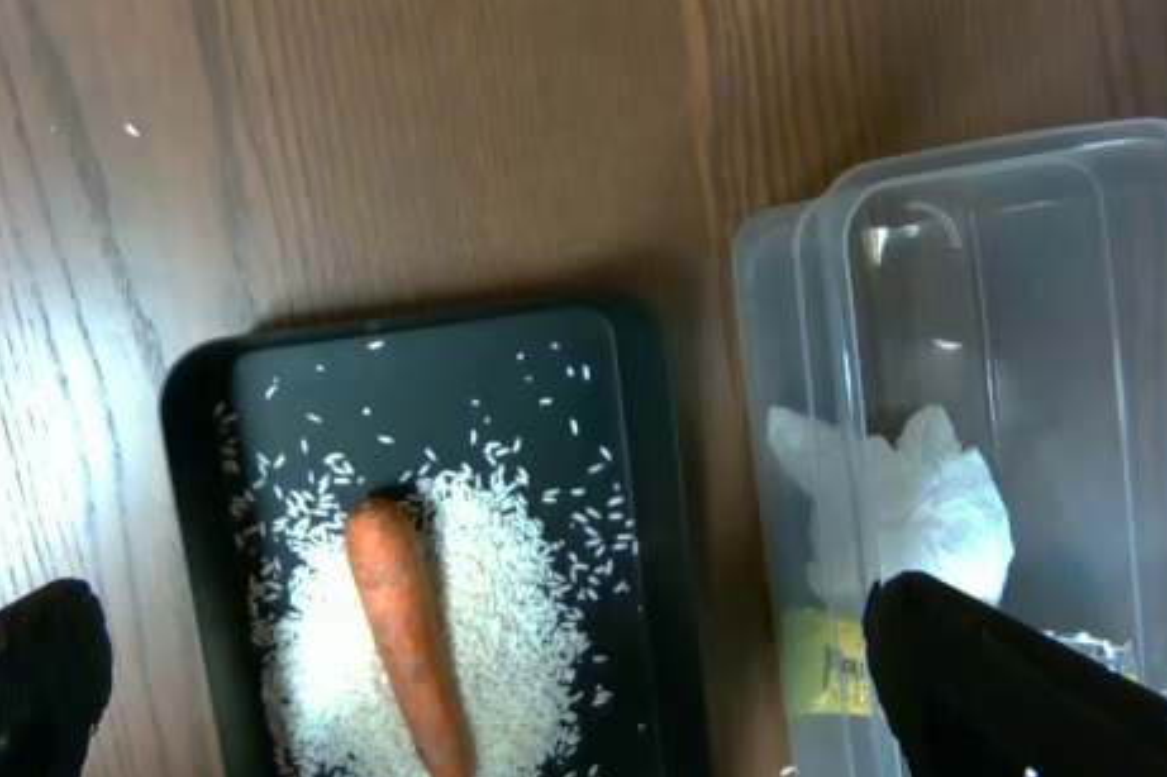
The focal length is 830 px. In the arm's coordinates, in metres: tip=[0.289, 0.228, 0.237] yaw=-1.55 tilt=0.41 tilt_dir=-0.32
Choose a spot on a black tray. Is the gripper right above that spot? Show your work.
Black tray: pixel (444, 365)
Where the gripper would land: (393, 368)
Offset right in the picture: about 0.020 m
Offset up in the picture: about 0.001 m
Picture right, in the arm's axes = (cos(yaw), sin(yaw)) = (cos(-1.55), sin(-1.55)) = (0.021, -1.000)
Picture up, in the arm's axes = (-sin(yaw), cos(yaw)) = (1.000, 0.021)
Move = offset right * picture right + offset up * picture up = 0.020 * (0.021, -1.000) + 0.001 * (1.000, 0.021) = (0.001, -0.020) m
Goal = tip + move = (0.289, 0.228) + (0.001, -0.020) = (0.290, 0.208) m
Length of the move = sqrt(0.001^2 + (-0.020)^2) = 0.02002 m
Lined up (within 0.02 m)? 0.02002 >= 0.02, so no
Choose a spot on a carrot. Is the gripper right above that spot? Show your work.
Carrot: pixel (383, 547)
Where the gripper would land: (393, 368)
Offset right in the picture: about -0.005 m
Offset up in the picture: about -0.068 m
Picture right, in the arm's axes = (cos(yaw), sin(yaw)) = (cos(-1.55), sin(-1.55)) = (0.021, -1.000)
Picture up, in the arm's axes = (-sin(yaw), cos(yaw)) = (1.000, 0.021)
Move = offset right * picture right + offset up * picture up = -0.005 * (0.021, -1.000) + (-0.068) * (1.000, 0.021) = (-0.068, 0.004) m
Goal = tip + move = (0.289, 0.228) + (-0.068, 0.004) = (0.221, 0.232) m
Length of the move = sqrt((-0.068)^2 + 0.004^2) = 0.068 m
Lined up (within 0.02 m)? 0.068 >= 0.02, so no
